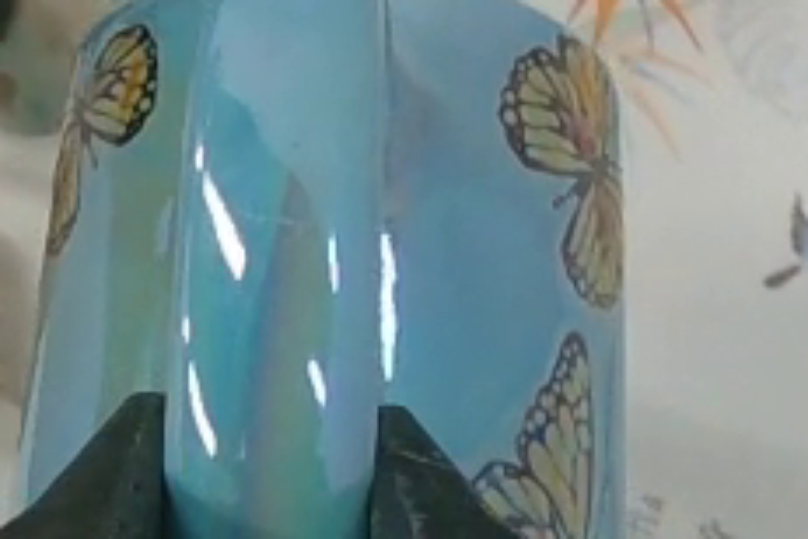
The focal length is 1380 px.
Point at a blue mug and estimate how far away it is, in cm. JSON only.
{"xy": [337, 187], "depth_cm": 12.8}
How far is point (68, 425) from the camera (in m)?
0.16
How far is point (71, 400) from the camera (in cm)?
16.0
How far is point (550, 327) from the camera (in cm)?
16.1
